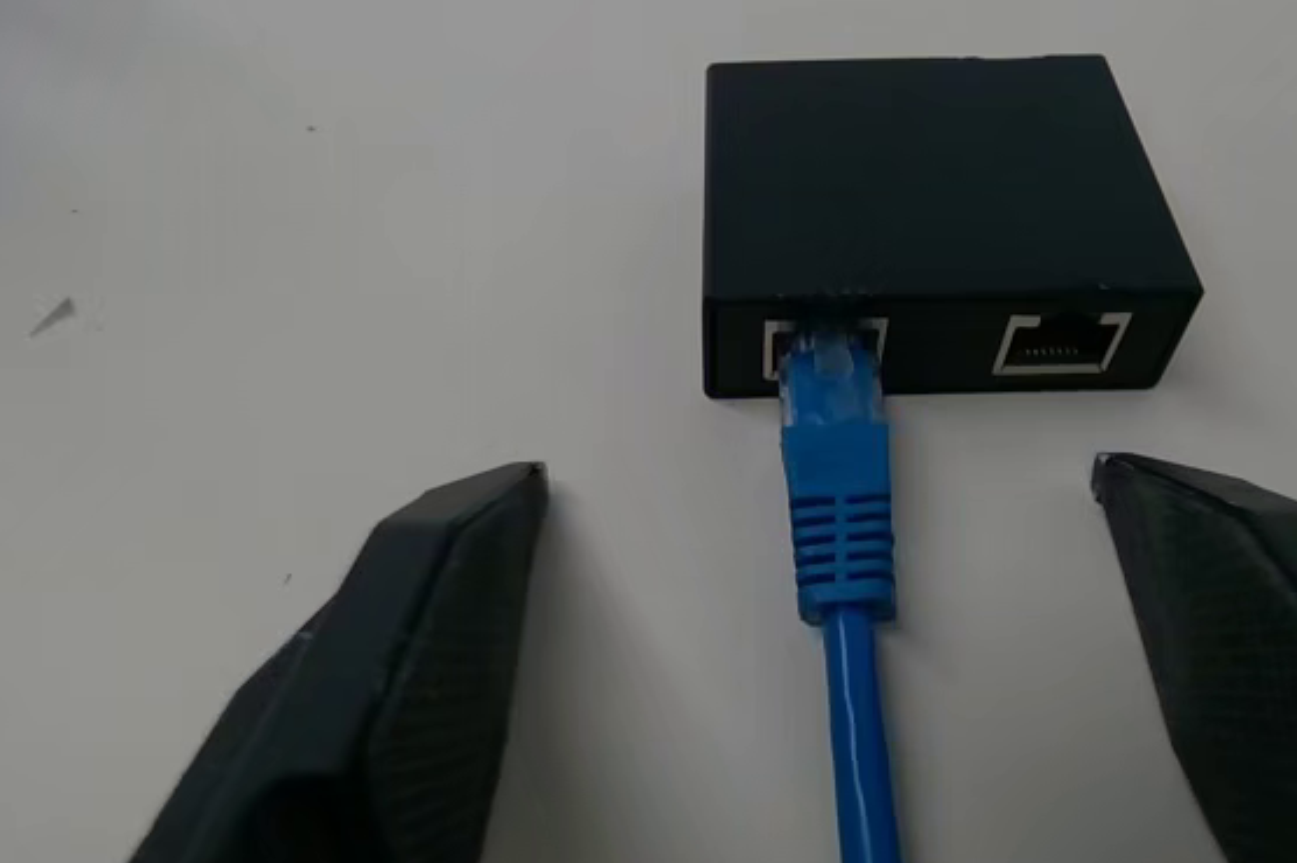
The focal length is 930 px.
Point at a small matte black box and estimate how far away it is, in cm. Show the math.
Location: (966, 208)
Edges: (706, 231), (1173, 220)
Size in the image = √((1173 - 706)² + (231 - 220)²) = 467 px
Real size ≈ 5.2 cm
Distance from the camera = focal length · real size / size in the image = 930 · 5.2 / 467 = 10.4 cm
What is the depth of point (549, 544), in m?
0.100
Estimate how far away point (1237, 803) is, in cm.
7.1
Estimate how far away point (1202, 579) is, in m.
0.077
